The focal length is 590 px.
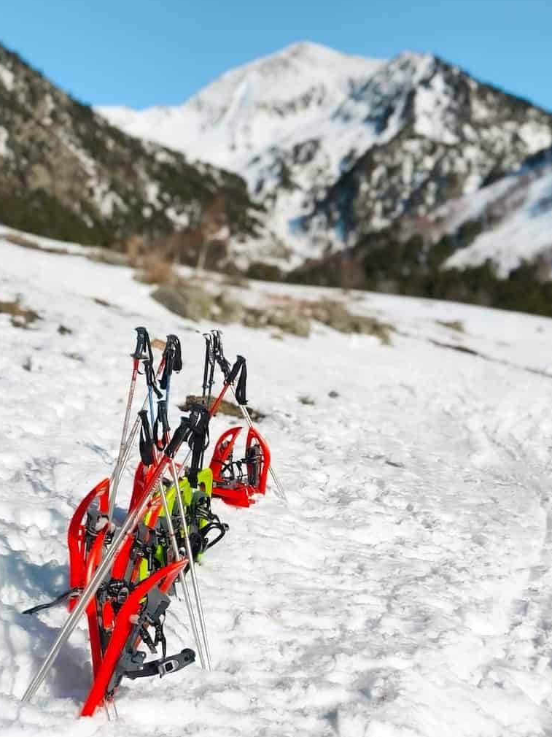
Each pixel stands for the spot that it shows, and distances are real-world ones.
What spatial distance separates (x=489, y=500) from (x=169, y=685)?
21.5ft

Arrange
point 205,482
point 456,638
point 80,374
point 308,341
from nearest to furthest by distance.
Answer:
point 456,638
point 205,482
point 80,374
point 308,341

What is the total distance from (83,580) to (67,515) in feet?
7.18

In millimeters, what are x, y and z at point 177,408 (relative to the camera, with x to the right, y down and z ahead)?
(-1819, 751, 10805)

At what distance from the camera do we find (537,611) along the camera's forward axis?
5.99 meters

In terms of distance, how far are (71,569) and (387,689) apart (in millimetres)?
2557

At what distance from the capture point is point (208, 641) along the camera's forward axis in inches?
191

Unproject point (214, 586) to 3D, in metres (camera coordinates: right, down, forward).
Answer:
(-0.60, 2.11, 5.63)

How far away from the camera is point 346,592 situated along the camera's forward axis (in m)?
5.90

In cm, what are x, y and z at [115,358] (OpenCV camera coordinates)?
(-355, -21, 1294)

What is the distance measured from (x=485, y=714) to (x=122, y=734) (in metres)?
2.67

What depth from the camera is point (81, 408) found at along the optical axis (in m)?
9.60

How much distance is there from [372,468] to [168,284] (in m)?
17.8

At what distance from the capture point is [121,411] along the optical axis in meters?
9.94

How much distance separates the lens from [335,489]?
8.67 metres

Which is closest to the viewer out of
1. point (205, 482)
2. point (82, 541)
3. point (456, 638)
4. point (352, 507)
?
point (82, 541)

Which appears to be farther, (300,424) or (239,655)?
(300,424)

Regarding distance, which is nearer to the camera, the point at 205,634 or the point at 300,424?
the point at 205,634

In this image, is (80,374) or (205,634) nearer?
(205,634)

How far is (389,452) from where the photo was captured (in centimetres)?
1090

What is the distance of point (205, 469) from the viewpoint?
6.50m

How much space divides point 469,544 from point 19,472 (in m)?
5.60

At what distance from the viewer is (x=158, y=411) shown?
4.69m
